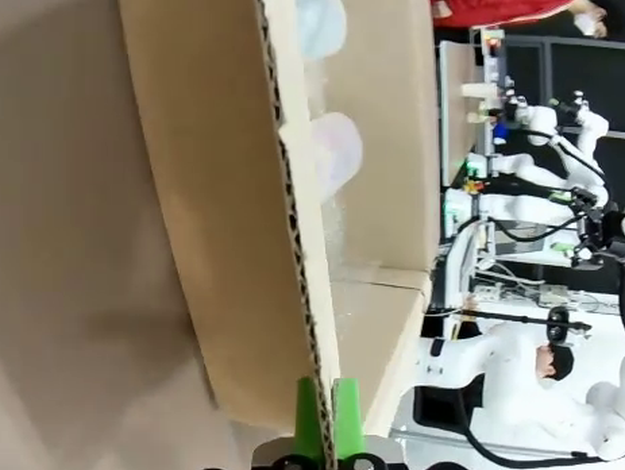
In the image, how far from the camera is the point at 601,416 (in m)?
0.975

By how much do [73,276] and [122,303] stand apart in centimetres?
3.6

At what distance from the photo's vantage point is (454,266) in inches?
91.63

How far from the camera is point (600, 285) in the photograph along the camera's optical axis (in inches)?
186.23

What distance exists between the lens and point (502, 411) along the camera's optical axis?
3.046 feet

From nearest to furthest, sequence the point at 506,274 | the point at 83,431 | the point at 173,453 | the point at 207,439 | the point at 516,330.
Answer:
the point at 83,431 → the point at 173,453 → the point at 207,439 → the point at 516,330 → the point at 506,274

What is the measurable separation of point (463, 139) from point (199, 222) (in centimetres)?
232.1

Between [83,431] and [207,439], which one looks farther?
[207,439]

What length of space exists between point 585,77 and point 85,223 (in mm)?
4998

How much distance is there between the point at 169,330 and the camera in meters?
0.274

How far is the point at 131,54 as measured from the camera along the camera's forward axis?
22.9 centimetres

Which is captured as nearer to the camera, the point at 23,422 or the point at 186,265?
the point at 23,422

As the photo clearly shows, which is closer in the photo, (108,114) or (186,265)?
(108,114)

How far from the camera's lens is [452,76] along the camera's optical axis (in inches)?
80.43

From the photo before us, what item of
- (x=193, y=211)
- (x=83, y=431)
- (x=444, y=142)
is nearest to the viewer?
(x=83, y=431)

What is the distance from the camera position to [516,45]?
14.128ft

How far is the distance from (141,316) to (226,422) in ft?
0.408

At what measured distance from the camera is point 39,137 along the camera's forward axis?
0.616 feet

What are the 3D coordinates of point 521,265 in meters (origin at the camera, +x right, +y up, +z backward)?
(2.344, -0.311, -5.143)

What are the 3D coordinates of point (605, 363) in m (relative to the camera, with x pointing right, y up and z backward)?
(2.701, -1.138, -3.833)

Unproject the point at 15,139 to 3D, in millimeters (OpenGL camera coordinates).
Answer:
(-123, 42, -176)

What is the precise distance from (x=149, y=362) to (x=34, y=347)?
0.080 m

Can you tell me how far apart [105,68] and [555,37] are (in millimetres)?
4943
